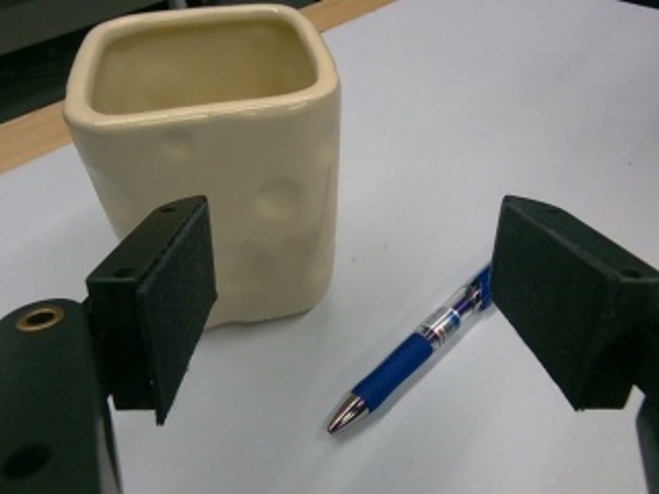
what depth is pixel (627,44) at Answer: 0.409 m.
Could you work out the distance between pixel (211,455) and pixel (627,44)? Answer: 0.477 m.
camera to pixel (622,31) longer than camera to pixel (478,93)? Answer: Yes.
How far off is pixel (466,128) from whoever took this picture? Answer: 0.316 m.
